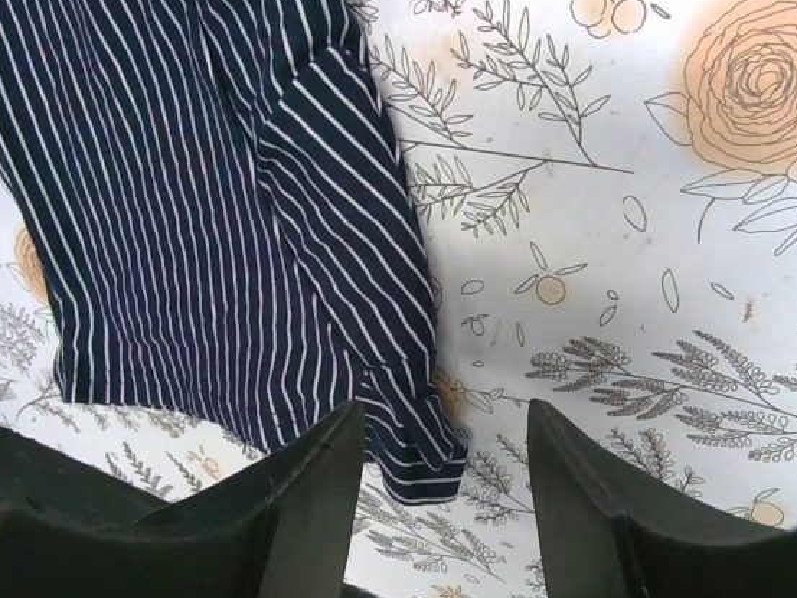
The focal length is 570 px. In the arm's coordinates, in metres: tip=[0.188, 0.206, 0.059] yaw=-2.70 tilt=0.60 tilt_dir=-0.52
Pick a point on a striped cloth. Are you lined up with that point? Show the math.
Striped cloth: pixel (198, 149)
Where the gripper would land if lowered vertically: (498, 349)
Gap right in the picture ≈ -0.110 m
Gap up in the picture ≈ 0.063 m
Picture right, in the arm's axes = (cos(yaw), sin(yaw)) = (cos(-2.70), sin(-2.70)) = (-0.904, -0.427)
Picture up, in the arm's axes = (-sin(yaw), cos(yaw)) = (0.427, -0.904)
Move = gap right · picture right + gap up · picture up = -0.110 · (-0.904, -0.427) + 0.063 · (0.427, -0.904) = (0.126, -0.010) m
Goal = tip + move = (0.188, 0.206) + (0.126, -0.010) = (0.314, 0.196) m
Distance to move = √(0.126² + (-0.010)²) = 0.126 m
Lined up (within 0.02 m)? 0.126 ≥ 0.02, so no
